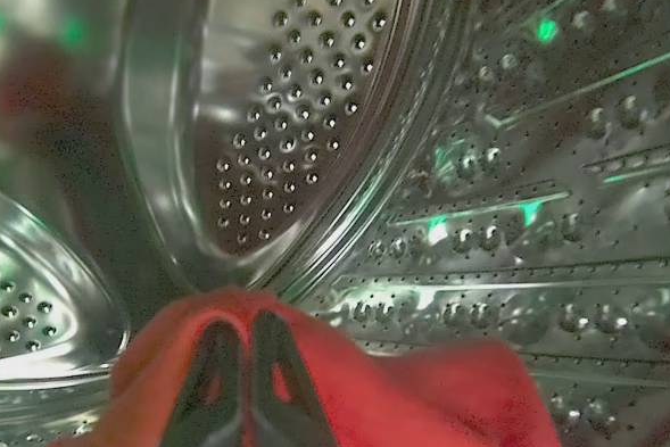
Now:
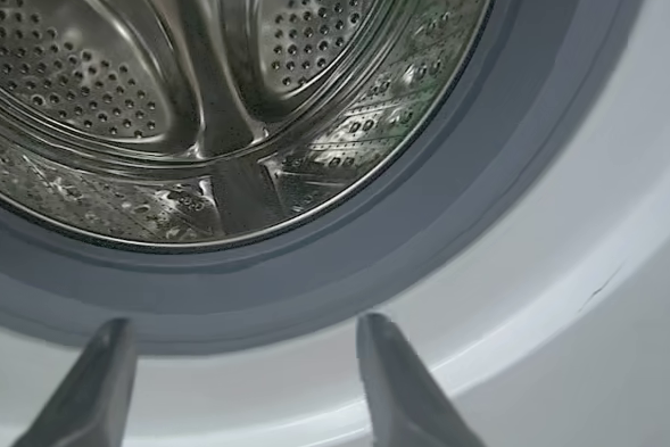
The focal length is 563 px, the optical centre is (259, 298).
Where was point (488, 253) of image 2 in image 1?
out of view
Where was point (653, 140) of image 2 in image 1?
out of view
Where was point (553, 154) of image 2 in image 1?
out of view
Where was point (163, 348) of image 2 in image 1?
out of view
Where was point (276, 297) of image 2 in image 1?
out of view
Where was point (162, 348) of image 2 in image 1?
out of view
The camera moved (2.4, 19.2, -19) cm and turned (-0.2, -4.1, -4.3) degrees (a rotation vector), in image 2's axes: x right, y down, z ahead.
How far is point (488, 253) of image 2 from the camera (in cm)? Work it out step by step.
Same point in image 1: out of view, so can't triangulate
Estimated depth ≈ 29.2 cm
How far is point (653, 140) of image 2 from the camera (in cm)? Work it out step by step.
Same point in image 1: out of view, so can't triangulate
Estimated depth ≈ 26.0 cm
